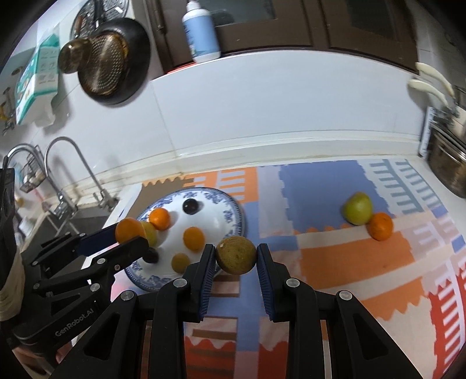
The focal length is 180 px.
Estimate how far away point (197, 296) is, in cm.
6.8
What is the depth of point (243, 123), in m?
0.36
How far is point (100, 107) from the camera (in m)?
0.32
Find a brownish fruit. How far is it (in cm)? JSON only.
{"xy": [236, 255], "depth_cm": 10.5}
